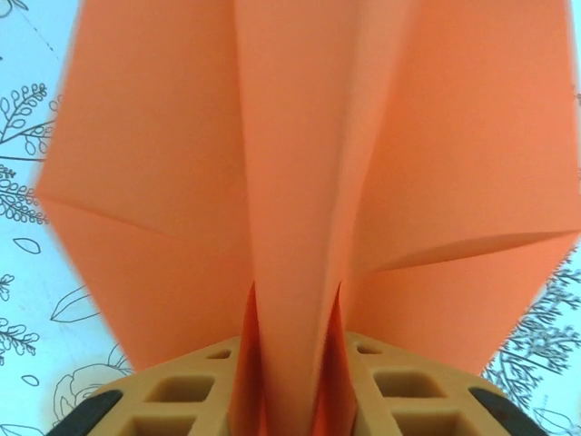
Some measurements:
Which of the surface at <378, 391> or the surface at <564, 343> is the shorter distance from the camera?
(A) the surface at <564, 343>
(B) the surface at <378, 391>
B

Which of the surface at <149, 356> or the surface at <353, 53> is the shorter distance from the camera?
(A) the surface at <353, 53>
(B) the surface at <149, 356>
A

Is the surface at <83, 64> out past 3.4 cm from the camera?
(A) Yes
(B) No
A

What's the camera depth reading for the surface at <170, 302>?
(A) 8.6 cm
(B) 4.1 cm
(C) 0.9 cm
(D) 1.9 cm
A

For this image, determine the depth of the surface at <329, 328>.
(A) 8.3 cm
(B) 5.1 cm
A

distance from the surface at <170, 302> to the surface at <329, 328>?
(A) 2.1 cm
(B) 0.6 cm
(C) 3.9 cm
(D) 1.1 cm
C

